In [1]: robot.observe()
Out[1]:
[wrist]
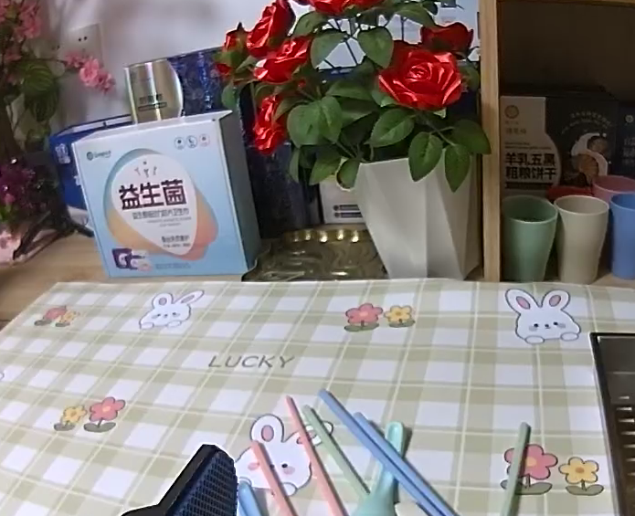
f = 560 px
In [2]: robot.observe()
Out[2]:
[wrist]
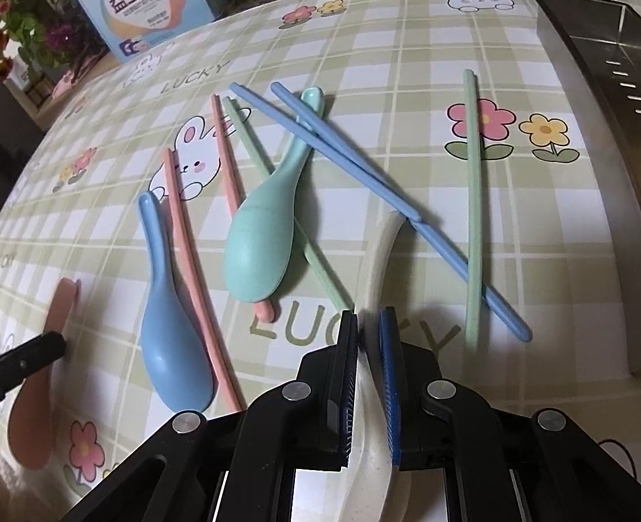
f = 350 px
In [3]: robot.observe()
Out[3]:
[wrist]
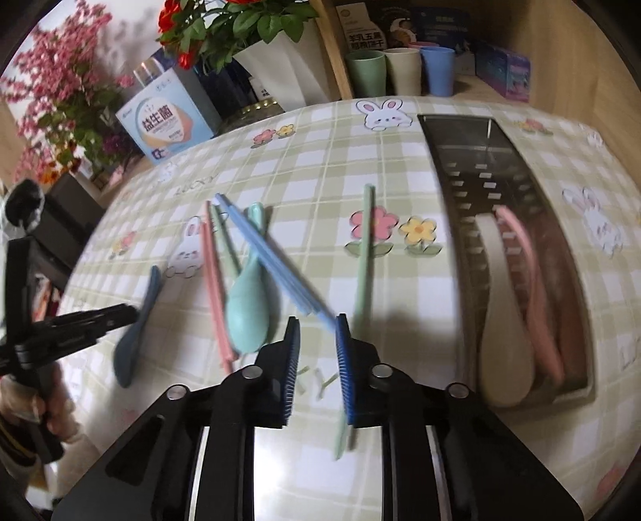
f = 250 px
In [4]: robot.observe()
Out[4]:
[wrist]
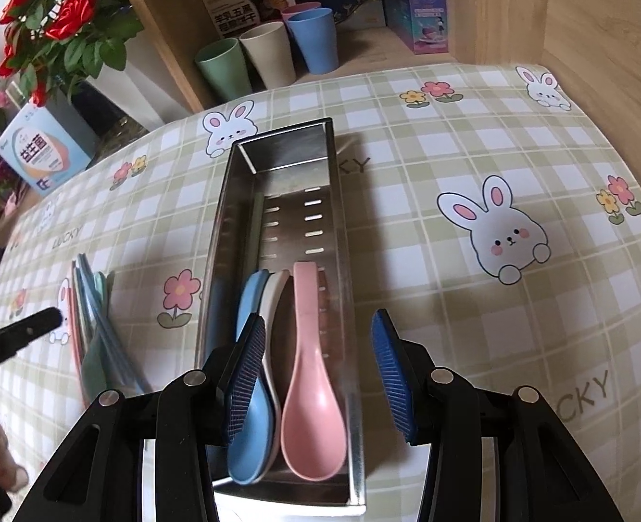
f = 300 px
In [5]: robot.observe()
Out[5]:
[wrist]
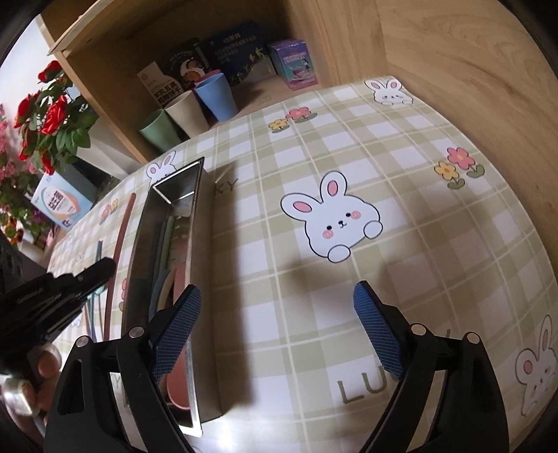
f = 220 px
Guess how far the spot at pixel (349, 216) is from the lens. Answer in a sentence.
From the viewpoint of this photo, the spot at pixel (349, 216) is 18.7 cm away.
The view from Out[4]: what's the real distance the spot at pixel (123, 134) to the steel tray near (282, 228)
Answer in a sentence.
From the spot at pixel (123, 134) to the steel tray near (282, 228) it is 55.9 cm.
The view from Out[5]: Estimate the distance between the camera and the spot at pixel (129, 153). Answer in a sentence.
The camera is separated from the spot at pixel (129, 153) by 39.2 cm.
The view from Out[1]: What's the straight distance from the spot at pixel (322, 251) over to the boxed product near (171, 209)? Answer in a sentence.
The segment joining the spot at pixel (322, 251) and the boxed product near (171, 209) has a length of 24.1 cm.
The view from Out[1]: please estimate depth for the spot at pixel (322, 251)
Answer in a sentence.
The distance between the lens and the spot at pixel (322, 251) is 87.5 cm.
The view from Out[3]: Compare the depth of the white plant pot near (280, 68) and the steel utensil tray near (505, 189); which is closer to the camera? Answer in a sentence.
Of the white plant pot near (280, 68) and the steel utensil tray near (505, 189), the lower depth value goes to the steel utensil tray.
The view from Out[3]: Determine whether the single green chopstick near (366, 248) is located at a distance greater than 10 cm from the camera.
yep
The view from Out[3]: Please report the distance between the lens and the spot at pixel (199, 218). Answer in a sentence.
The spot at pixel (199, 218) sits 29.1 cm from the camera.
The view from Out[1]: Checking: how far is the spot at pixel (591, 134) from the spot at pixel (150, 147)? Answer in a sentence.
From the spot at pixel (591, 134) to the spot at pixel (150, 147) it is 63.2 cm.
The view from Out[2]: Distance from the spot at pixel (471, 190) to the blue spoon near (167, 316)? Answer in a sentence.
The actual distance between the blue spoon near (167, 316) and the spot at pixel (471, 190) is close to 16.0 cm.
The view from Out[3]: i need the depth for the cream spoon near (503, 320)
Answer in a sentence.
The image puts the cream spoon near (503, 320) at a depth of 11.6 cm.
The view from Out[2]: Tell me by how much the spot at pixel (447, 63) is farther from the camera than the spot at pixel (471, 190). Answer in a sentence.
The spot at pixel (447, 63) sits deeper in the scene than the spot at pixel (471, 190), by 5.4 cm.
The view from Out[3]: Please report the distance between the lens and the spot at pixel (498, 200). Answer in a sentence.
From the lens, the spot at pixel (498, 200) is about 18.0 cm away.
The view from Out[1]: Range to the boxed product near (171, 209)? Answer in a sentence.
From where the picture was taken, the boxed product near (171, 209) is about 82.4 cm away.
